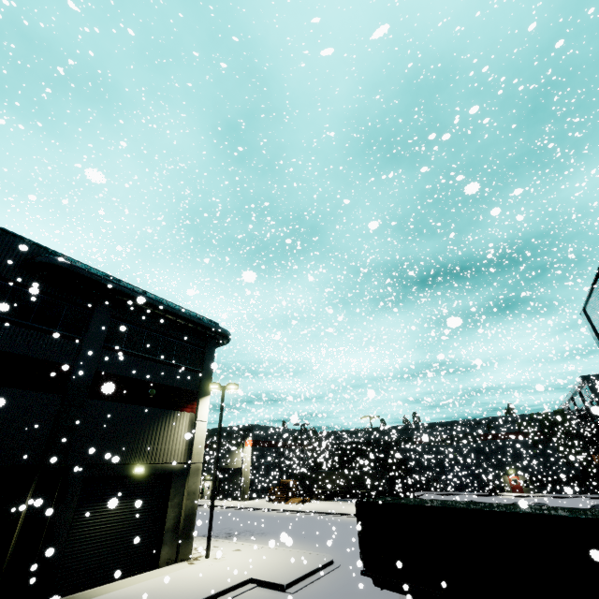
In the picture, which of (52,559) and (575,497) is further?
(575,497)

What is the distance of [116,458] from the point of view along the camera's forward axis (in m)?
7.80

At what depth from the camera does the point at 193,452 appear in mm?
19359

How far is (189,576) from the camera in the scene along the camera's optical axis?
48.1 ft

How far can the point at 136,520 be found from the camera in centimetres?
1605

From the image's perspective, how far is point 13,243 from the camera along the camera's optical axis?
1473cm

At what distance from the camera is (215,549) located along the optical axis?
1917 cm

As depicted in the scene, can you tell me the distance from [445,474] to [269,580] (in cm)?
4942

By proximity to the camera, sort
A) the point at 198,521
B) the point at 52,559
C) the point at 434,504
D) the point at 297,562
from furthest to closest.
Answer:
the point at 297,562
the point at 52,559
the point at 434,504
the point at 198,521

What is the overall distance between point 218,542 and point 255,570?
754 centimetres

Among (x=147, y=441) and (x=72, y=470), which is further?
(x=147, y=441)

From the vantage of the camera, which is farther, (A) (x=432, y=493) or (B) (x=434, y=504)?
(A) (x=432, y=493)

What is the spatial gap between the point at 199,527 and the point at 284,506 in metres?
13.5

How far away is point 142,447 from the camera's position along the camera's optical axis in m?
17.1

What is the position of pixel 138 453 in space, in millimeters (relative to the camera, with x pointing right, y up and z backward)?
(-9038, -8619, -16766)

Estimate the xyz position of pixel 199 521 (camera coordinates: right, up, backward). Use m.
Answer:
(-3.02, -6.73, -9.06)

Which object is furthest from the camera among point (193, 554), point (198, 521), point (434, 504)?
point (193, 554)

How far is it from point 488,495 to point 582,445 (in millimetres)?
15759

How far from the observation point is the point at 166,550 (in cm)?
1655

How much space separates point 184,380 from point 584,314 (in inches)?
1219

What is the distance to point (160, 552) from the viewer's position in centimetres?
1630

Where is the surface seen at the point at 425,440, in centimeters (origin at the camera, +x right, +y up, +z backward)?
(164, -183, -389)

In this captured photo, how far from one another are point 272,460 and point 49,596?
43.8m
